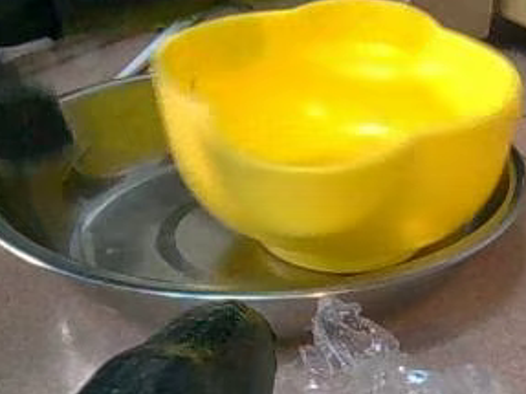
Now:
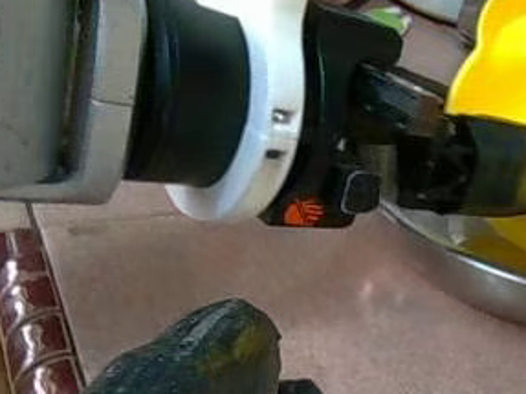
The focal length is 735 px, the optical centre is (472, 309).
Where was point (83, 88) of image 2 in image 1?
out of view
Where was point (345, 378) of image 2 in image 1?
out of view
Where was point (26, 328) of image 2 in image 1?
out of view
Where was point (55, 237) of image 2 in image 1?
out of view
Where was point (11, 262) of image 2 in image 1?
out of view
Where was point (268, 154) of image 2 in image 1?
out of view
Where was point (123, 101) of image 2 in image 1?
out of view
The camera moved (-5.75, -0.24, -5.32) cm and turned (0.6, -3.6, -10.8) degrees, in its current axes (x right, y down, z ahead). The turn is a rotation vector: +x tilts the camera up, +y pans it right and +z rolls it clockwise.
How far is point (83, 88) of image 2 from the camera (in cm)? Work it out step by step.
Match in image 1: out of view, so can't triangulate
Depth by eye ≈ 14.9 cm
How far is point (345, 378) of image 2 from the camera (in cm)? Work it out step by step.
Match in image 1: out of view, so can't triangulate
Depth by eye ≈ 22.0 cm
